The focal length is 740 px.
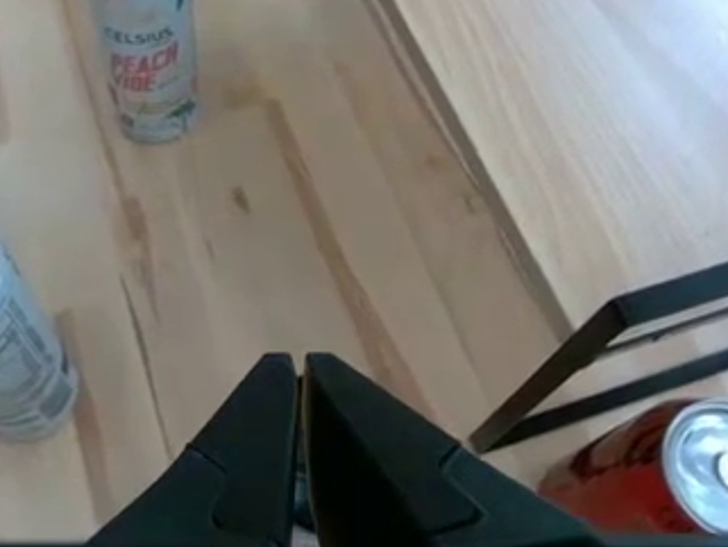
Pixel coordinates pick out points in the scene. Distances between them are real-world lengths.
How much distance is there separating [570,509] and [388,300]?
0.148 meters

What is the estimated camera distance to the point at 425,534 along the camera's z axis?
2.43 inches

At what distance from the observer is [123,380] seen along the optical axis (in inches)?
15.55

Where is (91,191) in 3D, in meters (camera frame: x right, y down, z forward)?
(-0.171, -0.051, 0.443)

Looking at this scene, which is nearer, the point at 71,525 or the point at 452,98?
the point at 452,98

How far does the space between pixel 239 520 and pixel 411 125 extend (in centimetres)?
45.8

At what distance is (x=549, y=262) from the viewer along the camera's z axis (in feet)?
0.971

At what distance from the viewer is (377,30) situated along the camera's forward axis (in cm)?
53.6

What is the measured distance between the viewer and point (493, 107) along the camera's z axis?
32.8 centimetres

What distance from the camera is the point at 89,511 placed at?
0.362 metres

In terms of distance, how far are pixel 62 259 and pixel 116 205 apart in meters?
0.048

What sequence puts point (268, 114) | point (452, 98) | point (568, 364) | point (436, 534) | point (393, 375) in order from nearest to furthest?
point (436, 534)
point (568, 364)
point (452, 98)
point (393, 375)
point (268, 114)

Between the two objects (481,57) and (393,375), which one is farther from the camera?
(393,375)

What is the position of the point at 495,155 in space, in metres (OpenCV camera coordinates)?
(0.052, -0.049, 0.316)

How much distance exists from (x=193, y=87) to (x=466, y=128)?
0.667 feet

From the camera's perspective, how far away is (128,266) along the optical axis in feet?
1.395

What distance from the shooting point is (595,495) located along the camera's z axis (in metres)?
0.337

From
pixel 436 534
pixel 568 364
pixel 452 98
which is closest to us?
pixel 436 534

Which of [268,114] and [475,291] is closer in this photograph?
[475,291]

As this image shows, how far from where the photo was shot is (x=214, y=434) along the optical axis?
0.077 meters

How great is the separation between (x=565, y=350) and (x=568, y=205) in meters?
0.059

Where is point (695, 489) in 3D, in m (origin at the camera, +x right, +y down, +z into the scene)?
(0.123, 0.081, 0.302)

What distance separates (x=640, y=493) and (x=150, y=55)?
1.034ft
